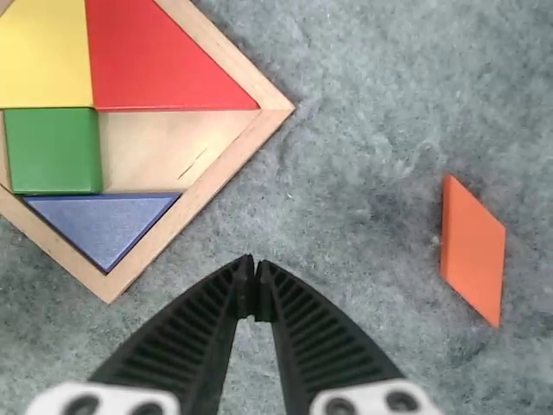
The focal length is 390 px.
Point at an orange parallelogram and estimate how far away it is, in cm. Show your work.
Pixel: (472, 249)
Endpoints: (441, 249), (505, 252)
Size in pixels = √((505 - 441)² + (252 - 249)²) = 64 px
Actual size ≈ 2.7 cm
Depth = focal length · actual size / size in pixels = 390 · 2.7 / 64 = 16.5 cm
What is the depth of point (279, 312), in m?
0.10
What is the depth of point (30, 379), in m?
0.19
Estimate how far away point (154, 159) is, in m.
0.17
